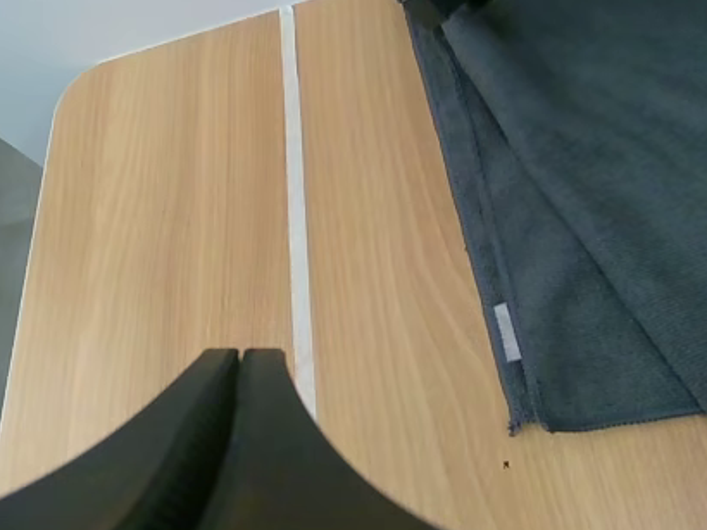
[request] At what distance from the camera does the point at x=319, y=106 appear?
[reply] 47.0 cm
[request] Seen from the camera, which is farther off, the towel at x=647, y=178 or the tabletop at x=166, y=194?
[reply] The tabletop
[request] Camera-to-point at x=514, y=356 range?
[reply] 36.7 cm
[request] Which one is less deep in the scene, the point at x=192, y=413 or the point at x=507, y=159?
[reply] The point at x=192, y=413
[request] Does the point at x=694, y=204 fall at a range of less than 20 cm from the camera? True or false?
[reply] False
